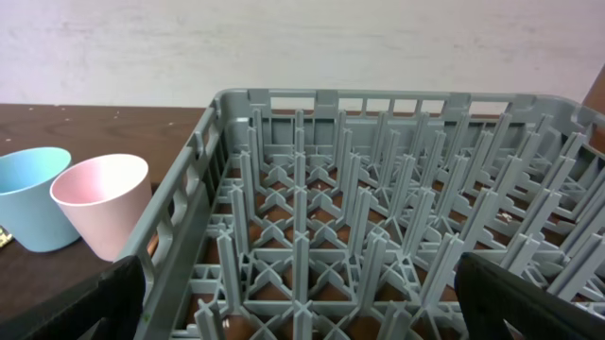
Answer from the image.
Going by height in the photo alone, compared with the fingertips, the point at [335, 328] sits lower.
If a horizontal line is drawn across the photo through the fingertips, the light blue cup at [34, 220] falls above it.
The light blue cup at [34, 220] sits 0.29 m from the gripper's fingertips.
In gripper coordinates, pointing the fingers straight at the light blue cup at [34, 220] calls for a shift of 0.24 m to the left and 0.08 m down.
